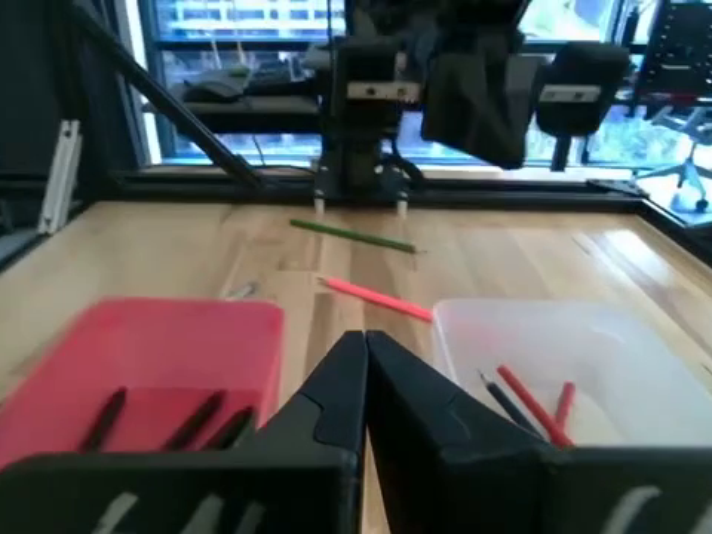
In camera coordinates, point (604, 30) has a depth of 310.0 cm.
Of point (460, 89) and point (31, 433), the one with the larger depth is point (460, 89).
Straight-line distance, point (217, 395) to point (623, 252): 47.2 cm.
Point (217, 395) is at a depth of 31.2 cm.
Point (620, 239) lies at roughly 59.0 cm from the camera.
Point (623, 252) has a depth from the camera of 55.7 cm.
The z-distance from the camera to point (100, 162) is 61.4 cm.
